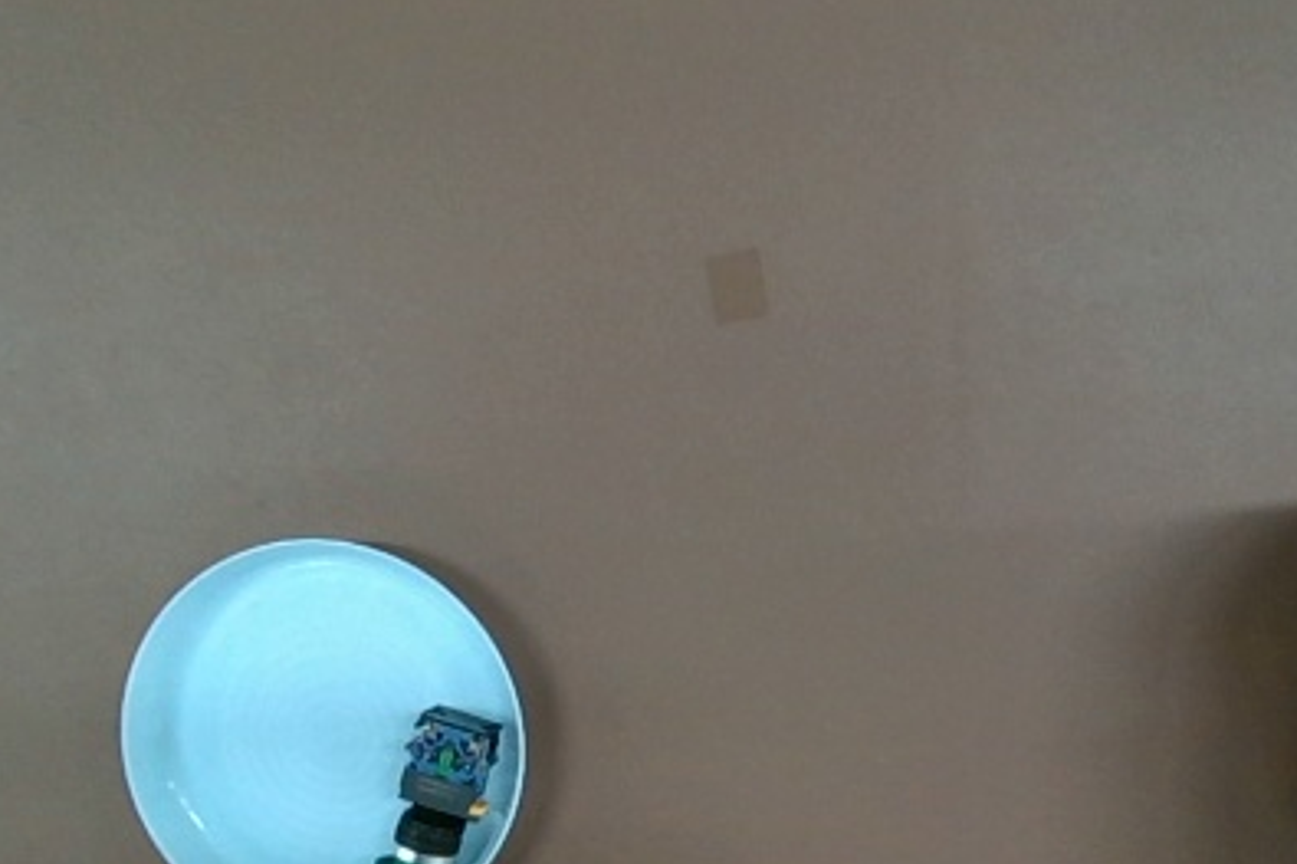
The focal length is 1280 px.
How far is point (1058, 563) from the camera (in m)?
0.566
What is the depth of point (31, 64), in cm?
56.4
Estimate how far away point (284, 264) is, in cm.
56.8
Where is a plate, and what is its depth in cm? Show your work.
Position in the image: (261, 734)
Edge pixels: (119, 740), (527, 740)
Size in the image = 527 - 119 = 408 px
Physical size ≈ 18.7 cm
Distance from the camera = focal length · physical size / size in the image = 1280 · 18.7 / 408 = 58.7 cm
